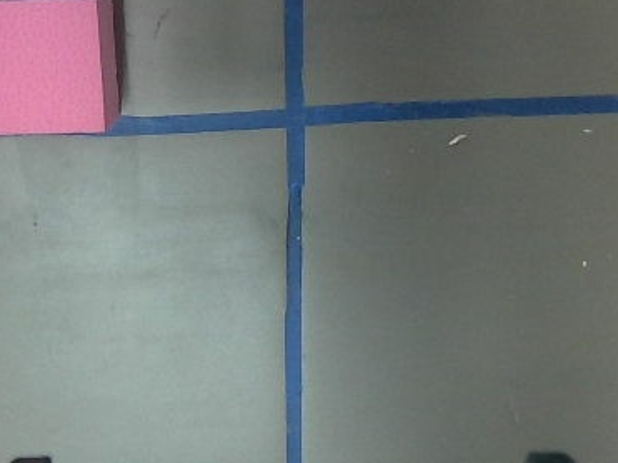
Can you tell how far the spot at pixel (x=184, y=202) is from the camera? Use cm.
That's 43.2 cm.
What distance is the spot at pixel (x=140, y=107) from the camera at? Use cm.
Its depth is about 41.3 cm.
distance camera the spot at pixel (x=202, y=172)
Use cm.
About 42.8 cm.
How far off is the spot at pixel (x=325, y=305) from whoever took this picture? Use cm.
Depth: 46.0 cm.
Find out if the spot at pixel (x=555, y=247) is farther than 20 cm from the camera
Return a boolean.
true
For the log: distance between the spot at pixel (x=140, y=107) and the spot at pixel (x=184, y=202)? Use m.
Just about 0.057 m.
